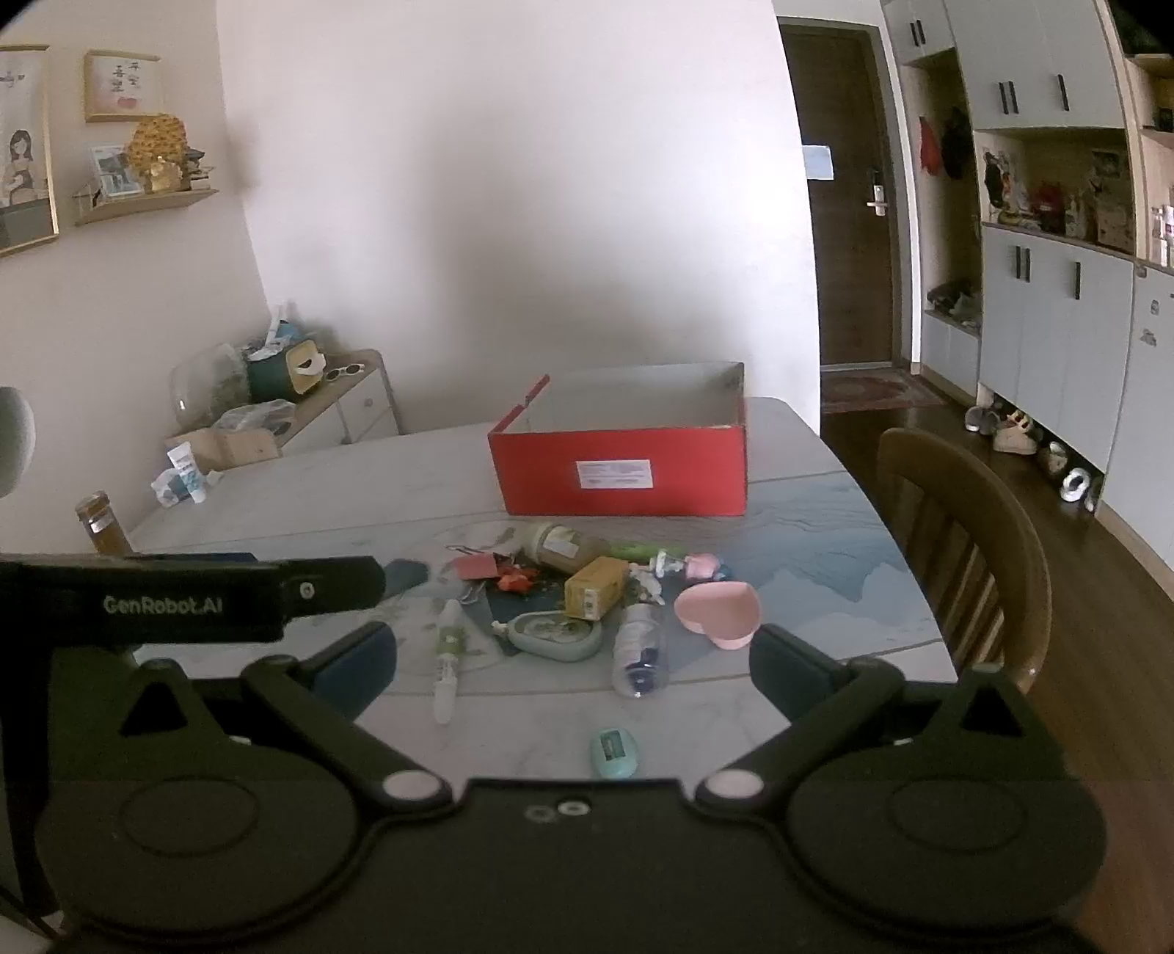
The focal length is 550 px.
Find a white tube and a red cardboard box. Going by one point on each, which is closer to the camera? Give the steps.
White tube: pixel (181, 455), depth ~ 83.6 cm
Red cardboard box: pixel (650, 439), depth ~ 52.5 cm
Comparison: 52.5 < 83.6
Closer: red cardboard box
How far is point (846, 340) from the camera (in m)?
2.769
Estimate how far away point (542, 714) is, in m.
0.372
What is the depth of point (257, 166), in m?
1.187
